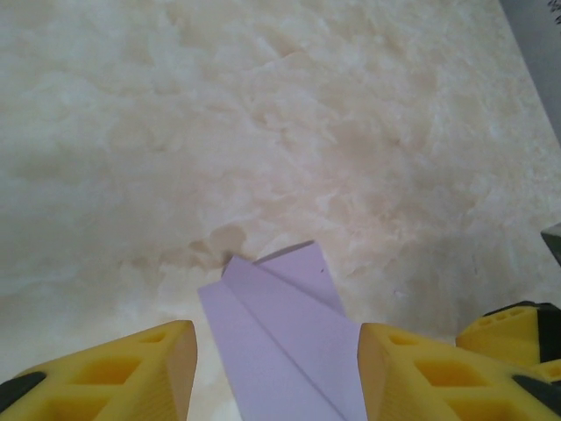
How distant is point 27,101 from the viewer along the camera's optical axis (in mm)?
198

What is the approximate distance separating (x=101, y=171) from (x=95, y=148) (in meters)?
0.01

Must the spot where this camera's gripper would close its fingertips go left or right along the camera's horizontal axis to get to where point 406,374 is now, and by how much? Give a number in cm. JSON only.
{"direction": "right", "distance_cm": 2.4}

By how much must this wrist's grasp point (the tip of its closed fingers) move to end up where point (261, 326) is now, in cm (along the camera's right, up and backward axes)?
(-0.9, -4.0, -13.2)

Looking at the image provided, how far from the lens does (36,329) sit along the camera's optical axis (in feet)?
0.56

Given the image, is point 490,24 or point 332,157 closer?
point 332,157

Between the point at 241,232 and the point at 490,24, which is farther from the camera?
the point at 490,24

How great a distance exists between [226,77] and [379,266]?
19.8 centimetres

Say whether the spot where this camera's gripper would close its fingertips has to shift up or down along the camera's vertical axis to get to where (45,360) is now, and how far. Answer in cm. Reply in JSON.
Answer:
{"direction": "down", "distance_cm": 3.9}

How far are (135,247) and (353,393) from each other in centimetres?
18.0

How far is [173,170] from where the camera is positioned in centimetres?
22.9

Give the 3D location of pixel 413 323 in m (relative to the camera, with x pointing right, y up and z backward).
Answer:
(0.116, -0.092, -0.288)

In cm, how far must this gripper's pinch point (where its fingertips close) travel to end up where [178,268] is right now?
13.2

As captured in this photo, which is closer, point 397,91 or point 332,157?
point 332,157

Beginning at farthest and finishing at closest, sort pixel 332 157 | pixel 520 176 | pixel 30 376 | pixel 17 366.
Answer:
pixel 520 176
pixel 332 157
pixel 17 366
pixel 30 376

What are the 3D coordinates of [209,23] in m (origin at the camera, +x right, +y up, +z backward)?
(-0.053, 0.155, -0.279)

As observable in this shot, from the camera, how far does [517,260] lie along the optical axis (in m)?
0.39

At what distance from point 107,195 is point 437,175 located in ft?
1.04

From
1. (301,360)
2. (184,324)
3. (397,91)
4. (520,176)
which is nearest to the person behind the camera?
(184,324)

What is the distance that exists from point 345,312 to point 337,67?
231mm

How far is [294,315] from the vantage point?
0.24 meters

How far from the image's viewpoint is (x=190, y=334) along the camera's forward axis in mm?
88

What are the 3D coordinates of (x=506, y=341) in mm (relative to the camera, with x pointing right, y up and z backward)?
(175, -97, -258)

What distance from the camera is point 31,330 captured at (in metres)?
0.17

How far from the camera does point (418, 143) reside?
36.5 centimetres

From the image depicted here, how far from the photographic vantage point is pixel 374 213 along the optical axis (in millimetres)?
304

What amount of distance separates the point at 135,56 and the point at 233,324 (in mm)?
194
